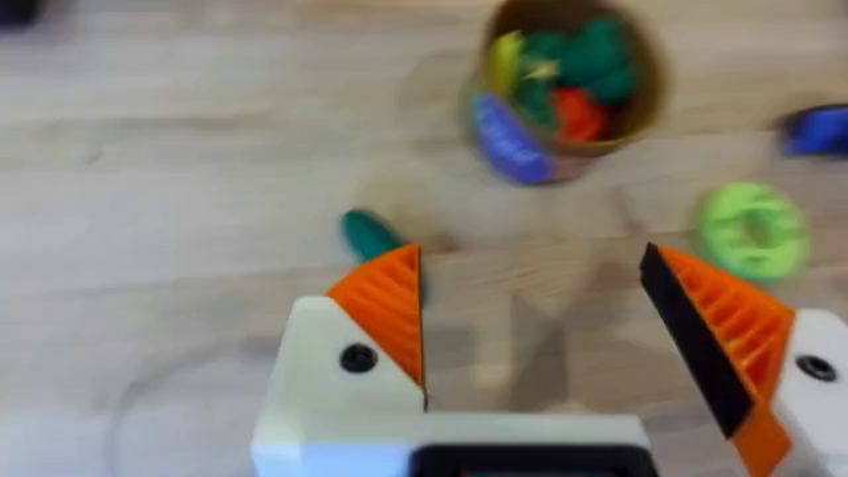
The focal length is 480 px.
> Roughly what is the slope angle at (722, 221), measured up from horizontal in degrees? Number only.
1
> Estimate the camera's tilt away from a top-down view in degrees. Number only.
19
